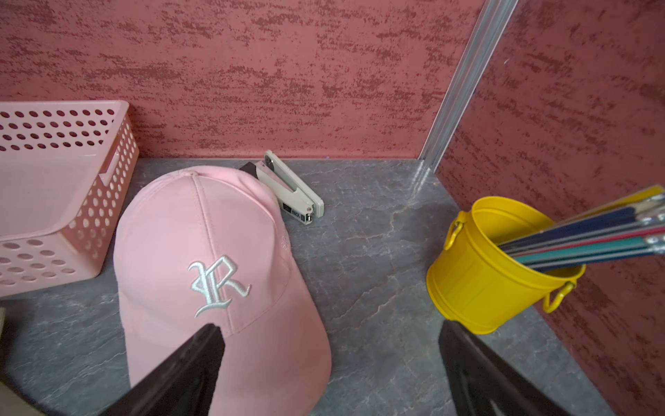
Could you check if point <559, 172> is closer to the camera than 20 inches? yes
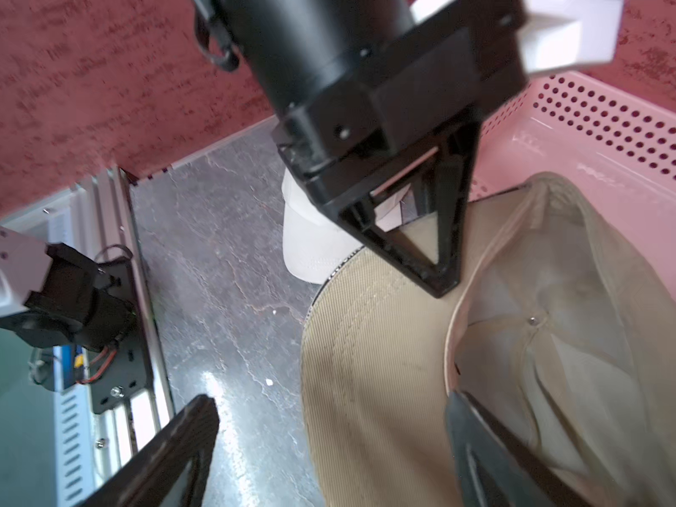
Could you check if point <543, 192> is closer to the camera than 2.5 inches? no
